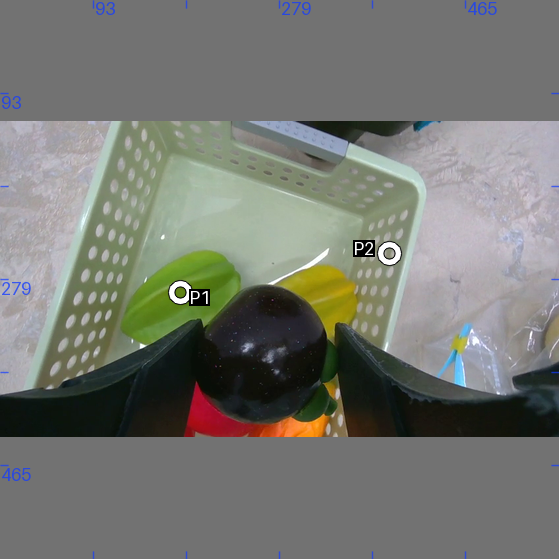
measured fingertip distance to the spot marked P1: 8.4 centimetres
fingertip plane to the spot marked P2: 8.0 centimetres
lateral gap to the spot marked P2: 8.9 centimetres right
